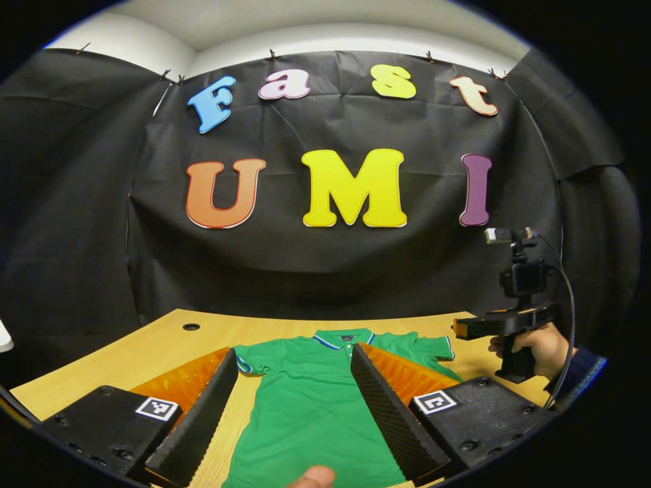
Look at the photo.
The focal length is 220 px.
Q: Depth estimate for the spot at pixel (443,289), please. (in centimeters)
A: 76.2 cm
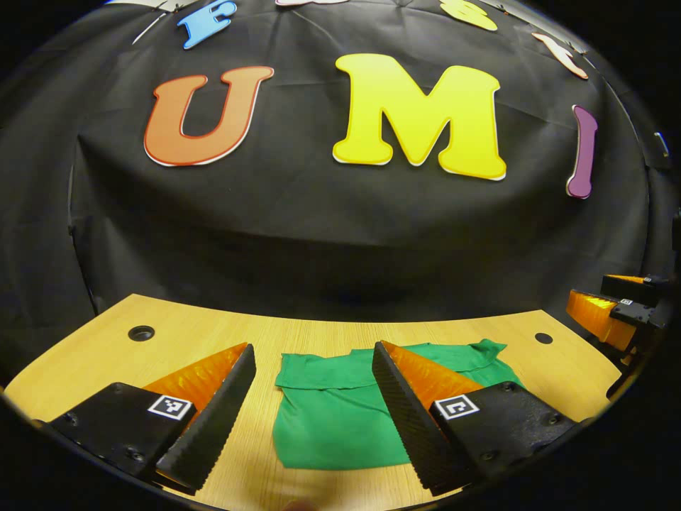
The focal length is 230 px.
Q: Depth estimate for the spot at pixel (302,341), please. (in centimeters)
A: 43.1 cm
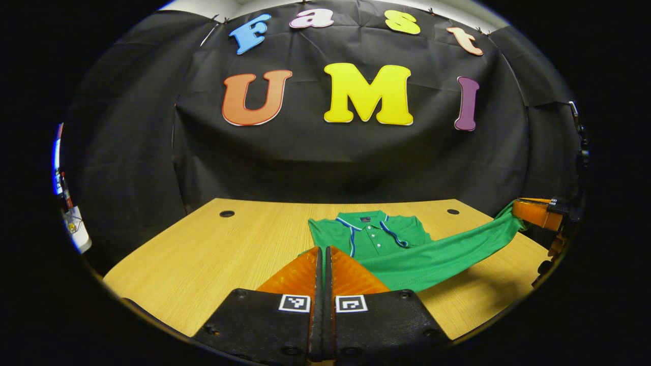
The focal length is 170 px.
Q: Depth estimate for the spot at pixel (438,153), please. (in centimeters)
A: 62.2 cm
